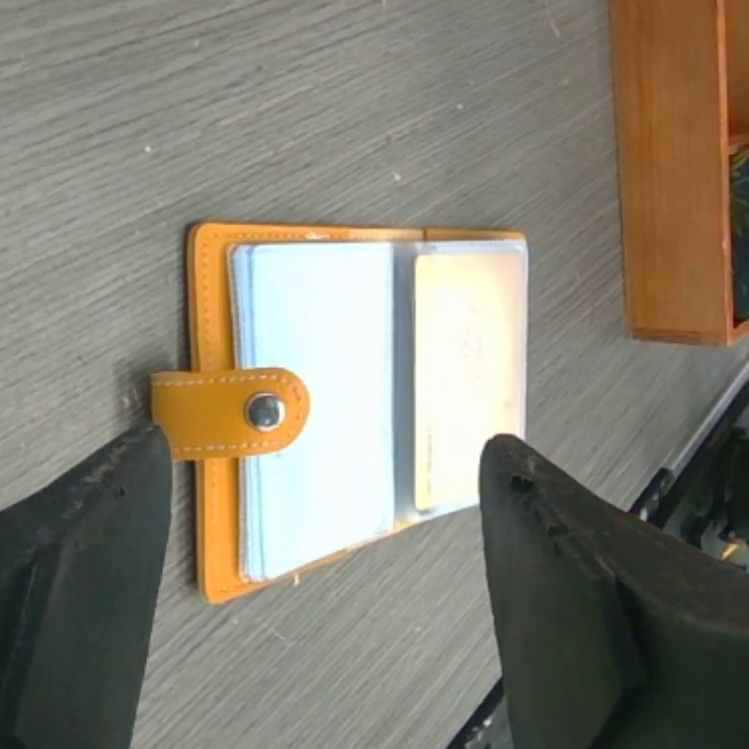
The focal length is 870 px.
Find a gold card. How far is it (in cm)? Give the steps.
Pixel: (468, 272)
Endpoints: (469, 243), (469, 503)
Size in the image = 503 - 243 = 260 px
Real size ≈ 9.1 cm
Distance = focal length · real size / size in the image = 870 · 9.1 / 260 = 30.4 cm
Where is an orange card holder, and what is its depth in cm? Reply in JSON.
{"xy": [231, 410], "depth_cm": 21.2}
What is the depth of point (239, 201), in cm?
24.2
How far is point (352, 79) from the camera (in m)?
0.27
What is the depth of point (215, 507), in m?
0.23
